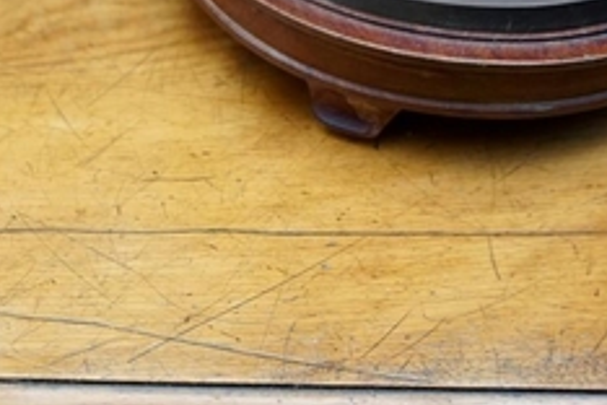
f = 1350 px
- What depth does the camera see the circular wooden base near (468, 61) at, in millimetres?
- 440 mm
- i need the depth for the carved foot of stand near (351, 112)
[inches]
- 19.0 in
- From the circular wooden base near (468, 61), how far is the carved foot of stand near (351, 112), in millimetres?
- 54 mm
